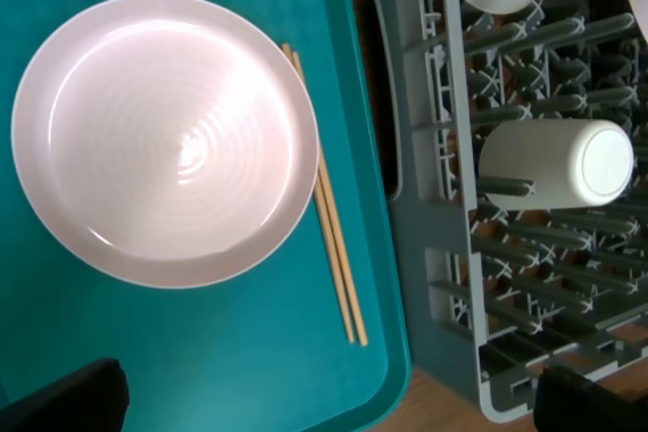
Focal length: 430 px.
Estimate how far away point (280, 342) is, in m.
0.34
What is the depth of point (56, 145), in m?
0.26
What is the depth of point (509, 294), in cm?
41.0
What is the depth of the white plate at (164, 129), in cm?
26.2
